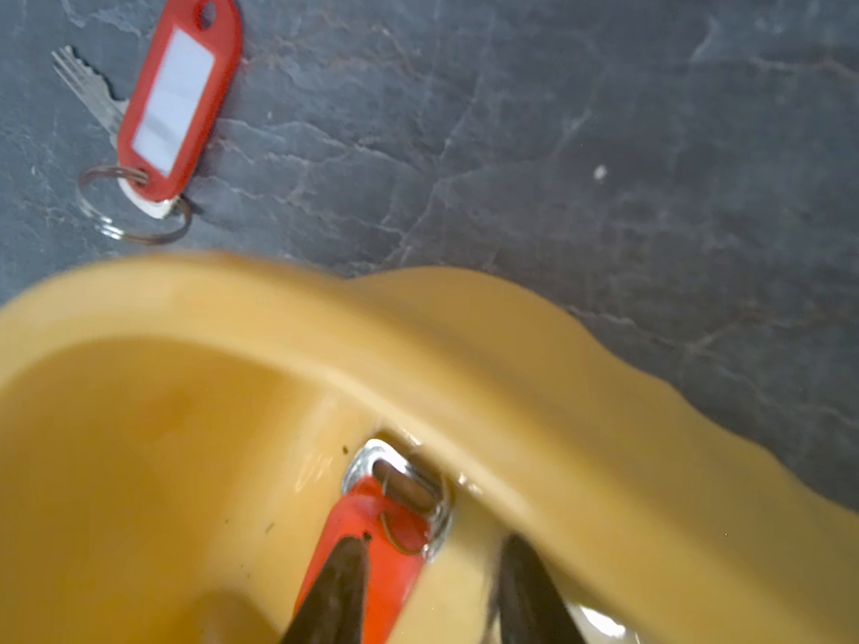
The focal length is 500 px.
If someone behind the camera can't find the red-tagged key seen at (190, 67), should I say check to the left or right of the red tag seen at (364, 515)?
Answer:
left
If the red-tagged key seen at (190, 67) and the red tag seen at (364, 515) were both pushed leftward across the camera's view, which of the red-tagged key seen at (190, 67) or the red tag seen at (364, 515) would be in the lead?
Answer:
the red-tagged key
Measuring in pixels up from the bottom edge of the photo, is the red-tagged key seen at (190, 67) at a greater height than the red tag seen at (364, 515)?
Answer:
yes
